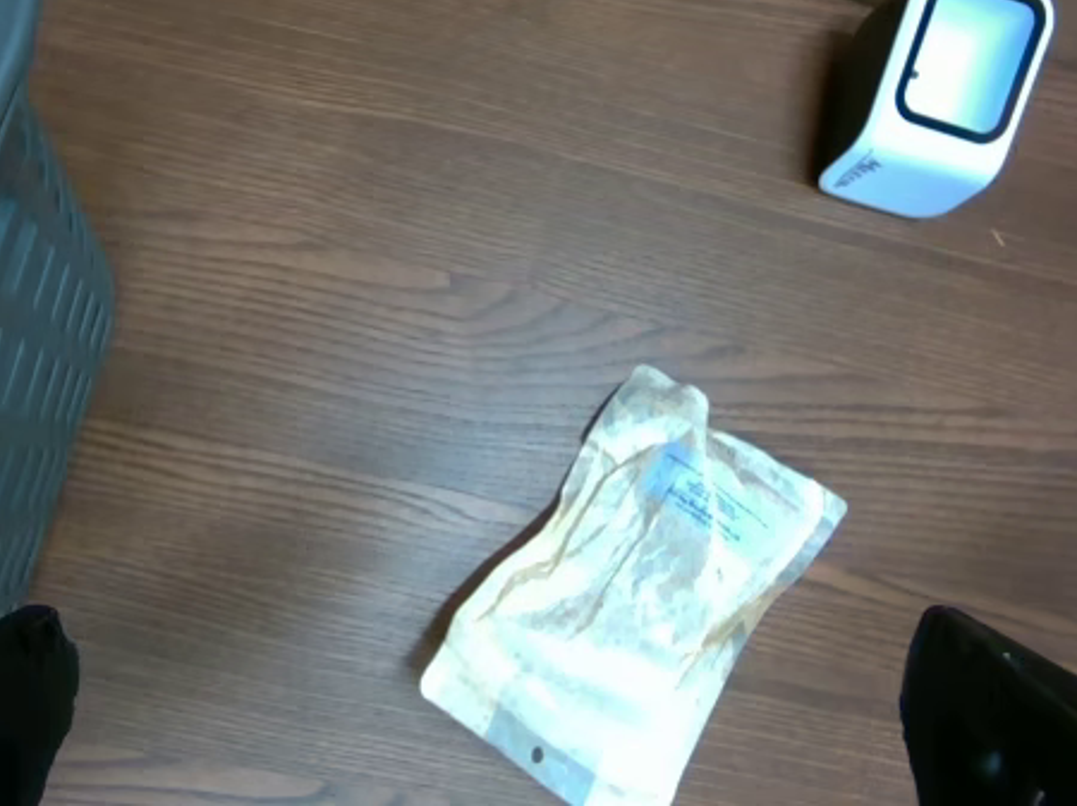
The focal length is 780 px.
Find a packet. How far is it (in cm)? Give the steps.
Position in the image: (597, 639)
Edge pixels: (542, 531), (730, 666)
Apparent size = sqrt((730 - 542)^2 + (666 - 531)^2) = 231 px
True size ≈ 12.3 cm
Distance from the camera = focal length * true size / apparent size = 780 * 12.3 / 231 = 41.5 cm
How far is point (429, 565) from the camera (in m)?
0.432
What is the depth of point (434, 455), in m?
0.441
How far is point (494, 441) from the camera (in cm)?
44.7
